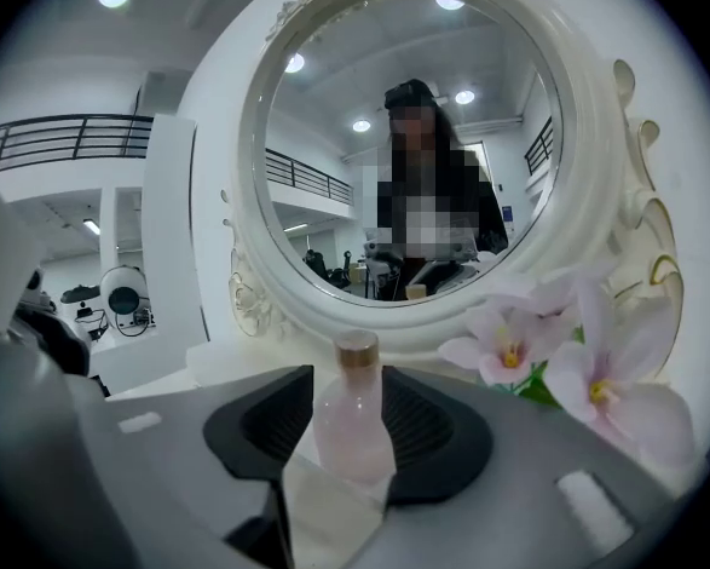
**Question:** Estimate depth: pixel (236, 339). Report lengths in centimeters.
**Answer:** Roughly 35.4 centimeters.

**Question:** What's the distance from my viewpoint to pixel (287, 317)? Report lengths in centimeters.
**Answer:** Roughly 25.9 centimeters.

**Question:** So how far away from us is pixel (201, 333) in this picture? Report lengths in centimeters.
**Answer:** Roughly 76.2 centimeters.

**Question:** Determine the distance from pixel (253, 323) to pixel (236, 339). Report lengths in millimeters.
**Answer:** Roughly 96 millimeters.

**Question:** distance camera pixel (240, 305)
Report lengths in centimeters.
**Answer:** Roughly 30.7 centimeters.

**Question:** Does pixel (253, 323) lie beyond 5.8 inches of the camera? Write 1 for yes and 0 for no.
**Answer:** 1

